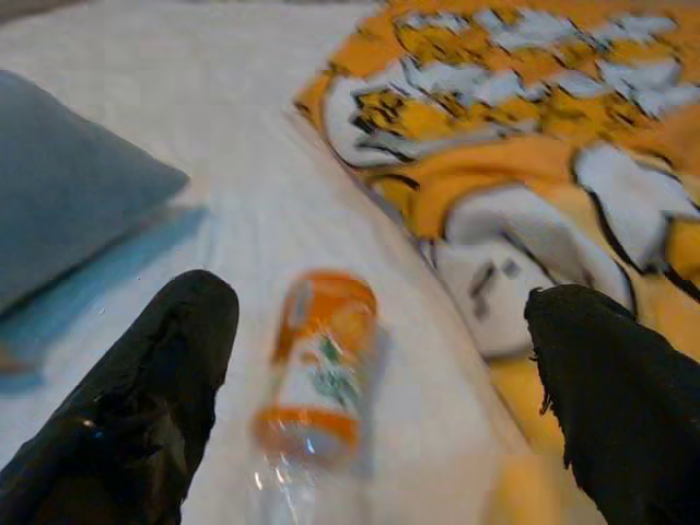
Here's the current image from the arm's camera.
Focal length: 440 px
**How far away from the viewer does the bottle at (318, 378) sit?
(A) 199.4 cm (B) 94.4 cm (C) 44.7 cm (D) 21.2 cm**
(D) 21.2 cm

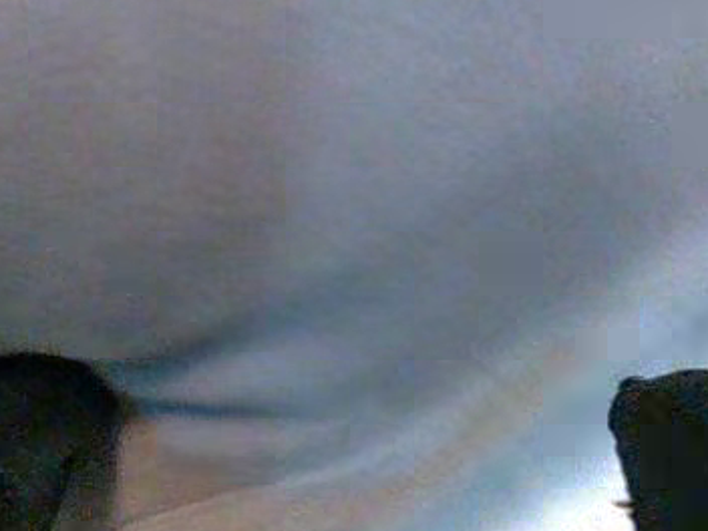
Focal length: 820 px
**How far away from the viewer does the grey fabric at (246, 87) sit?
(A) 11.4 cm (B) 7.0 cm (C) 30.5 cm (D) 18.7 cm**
(B) 7.0 cm

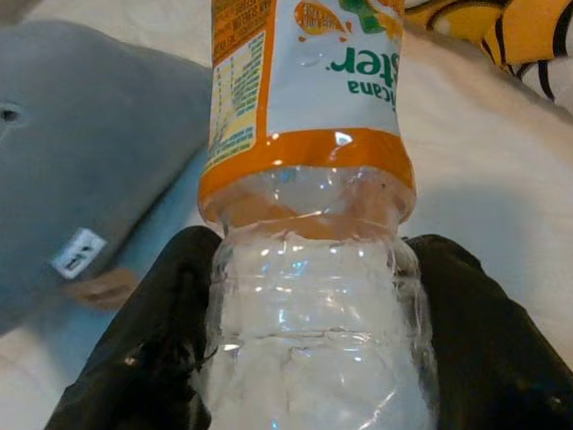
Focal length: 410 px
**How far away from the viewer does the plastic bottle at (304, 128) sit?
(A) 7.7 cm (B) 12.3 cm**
(A) 7.7 cm

